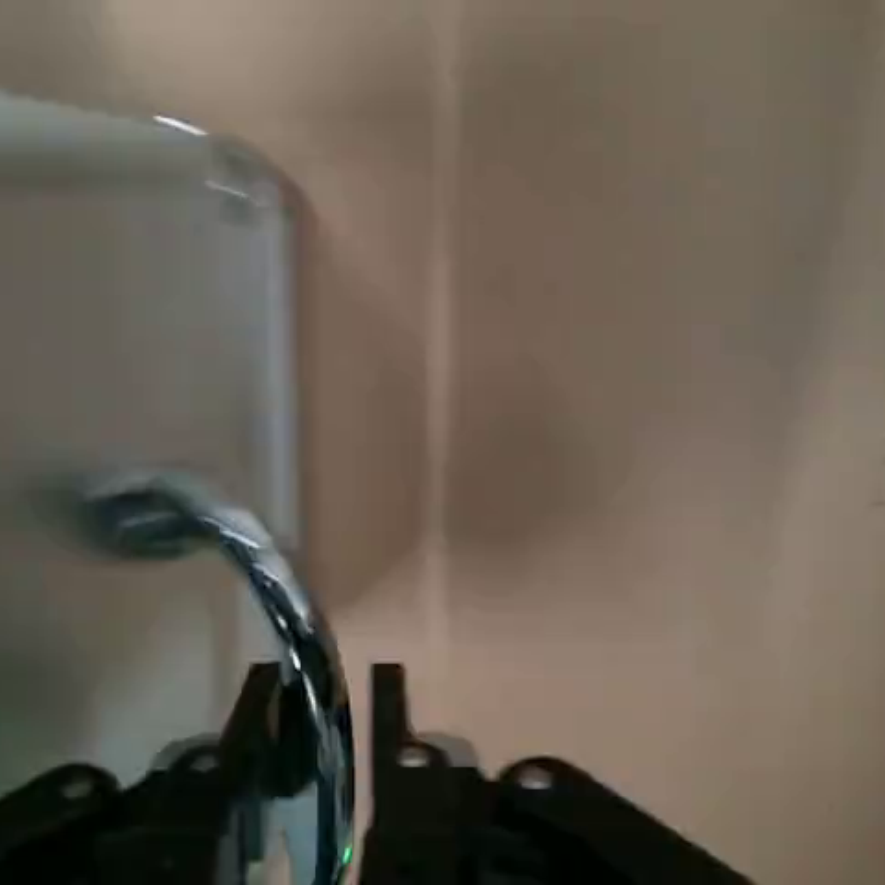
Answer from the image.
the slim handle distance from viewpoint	10 inches
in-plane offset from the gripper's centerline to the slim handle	3 inches to the left, 1 inch up
